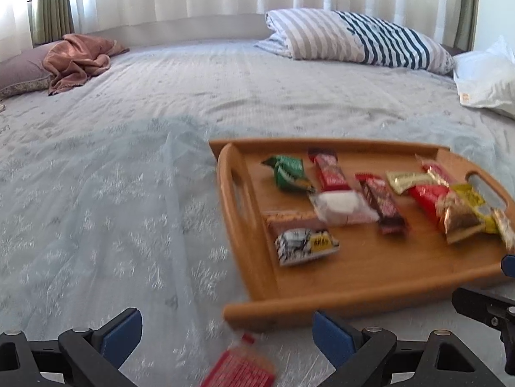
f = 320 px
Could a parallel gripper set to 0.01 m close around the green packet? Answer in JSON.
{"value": false}
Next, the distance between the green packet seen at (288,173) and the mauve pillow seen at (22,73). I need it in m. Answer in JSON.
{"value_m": 1.101}
